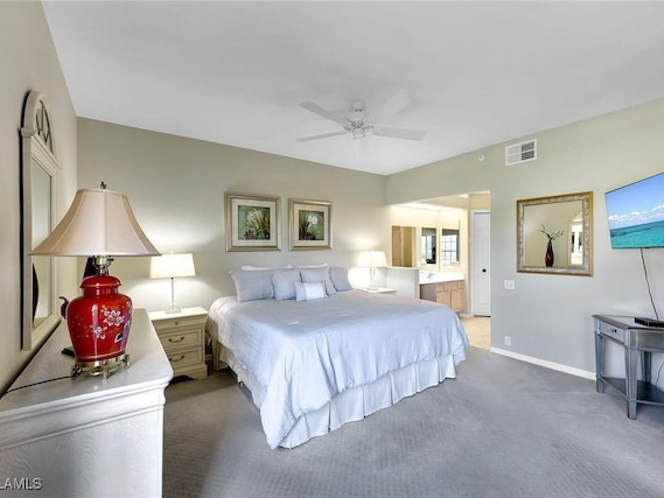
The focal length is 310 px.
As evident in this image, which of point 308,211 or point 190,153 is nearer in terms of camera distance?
point 190,153

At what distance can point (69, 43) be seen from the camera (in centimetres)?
208

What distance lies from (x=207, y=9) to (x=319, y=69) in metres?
0.84

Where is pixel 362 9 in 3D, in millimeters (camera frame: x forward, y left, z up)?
(1786, -175, 1368)

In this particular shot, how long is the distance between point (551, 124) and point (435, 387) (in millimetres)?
3110

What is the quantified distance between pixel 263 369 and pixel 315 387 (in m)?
0.46

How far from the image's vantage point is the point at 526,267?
3797 millimetres

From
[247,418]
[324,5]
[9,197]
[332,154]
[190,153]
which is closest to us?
[9,197]

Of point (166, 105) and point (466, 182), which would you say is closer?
point (166, 105)

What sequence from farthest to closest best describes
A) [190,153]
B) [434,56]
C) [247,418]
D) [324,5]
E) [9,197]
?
[190,153] → [247,418] → [434,56] → [324,5] → [9,197]

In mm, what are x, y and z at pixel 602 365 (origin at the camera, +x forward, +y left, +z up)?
(3015, -2637, -1137)

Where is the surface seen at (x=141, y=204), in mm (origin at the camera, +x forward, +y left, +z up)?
(3559, 2152, 501)

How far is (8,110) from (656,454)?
4083 mm

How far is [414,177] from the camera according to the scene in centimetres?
530

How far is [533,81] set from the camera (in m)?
2.53

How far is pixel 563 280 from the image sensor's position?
3492 mm

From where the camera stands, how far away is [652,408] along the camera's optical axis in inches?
106

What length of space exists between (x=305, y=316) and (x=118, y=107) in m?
2.71

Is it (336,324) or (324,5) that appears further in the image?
(336,324)

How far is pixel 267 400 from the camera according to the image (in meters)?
2.23

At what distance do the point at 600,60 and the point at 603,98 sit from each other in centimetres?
78

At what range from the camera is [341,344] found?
249 centimetres

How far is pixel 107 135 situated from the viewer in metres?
3.39
